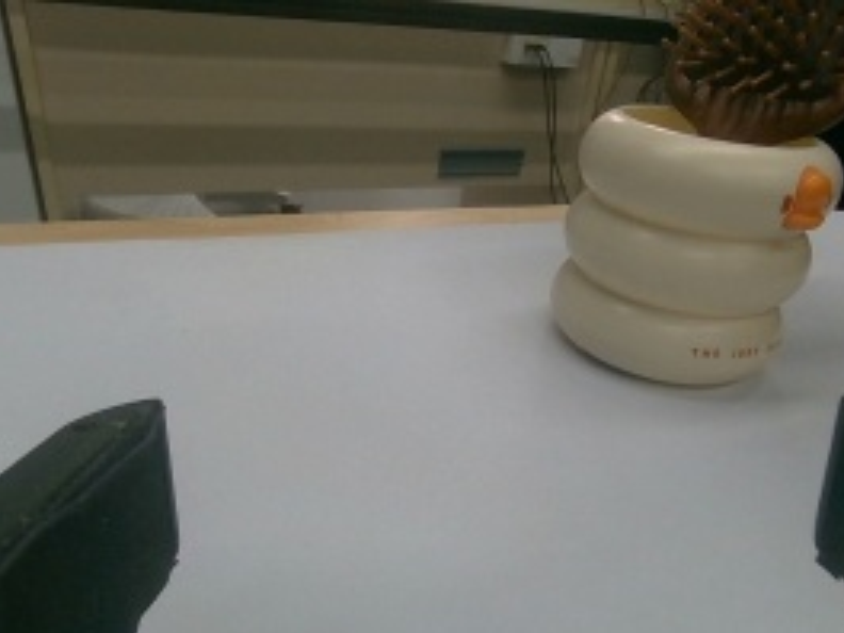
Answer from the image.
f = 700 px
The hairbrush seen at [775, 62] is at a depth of 267 mm.
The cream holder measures 96 mm across.
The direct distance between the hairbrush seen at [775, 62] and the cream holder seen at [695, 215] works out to 74 mm.
